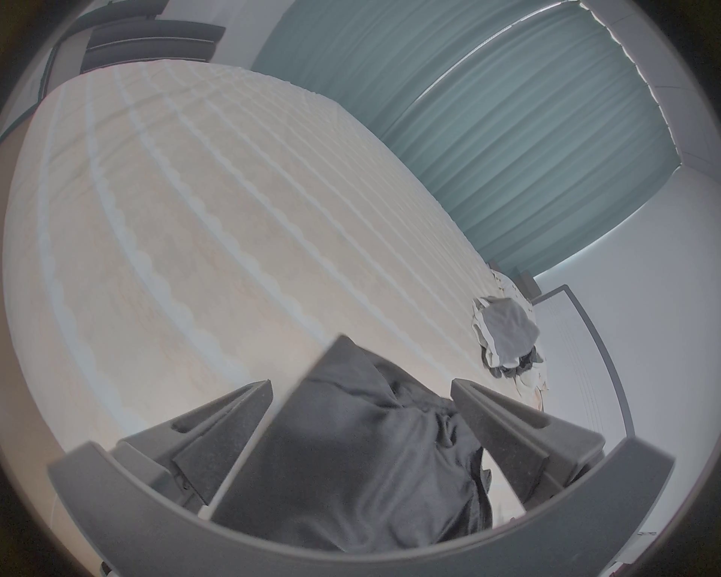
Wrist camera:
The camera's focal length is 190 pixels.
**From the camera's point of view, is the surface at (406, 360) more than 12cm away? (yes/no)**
yes

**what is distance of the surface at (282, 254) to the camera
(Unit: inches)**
Close to 7.7in.

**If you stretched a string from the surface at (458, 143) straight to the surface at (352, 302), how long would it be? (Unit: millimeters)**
roughly 1517mm

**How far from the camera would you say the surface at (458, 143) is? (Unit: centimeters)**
108.3cm, roughly.

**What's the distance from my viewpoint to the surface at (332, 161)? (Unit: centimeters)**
39.1cm.

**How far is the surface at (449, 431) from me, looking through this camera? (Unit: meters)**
I'd estimate 0.201m.

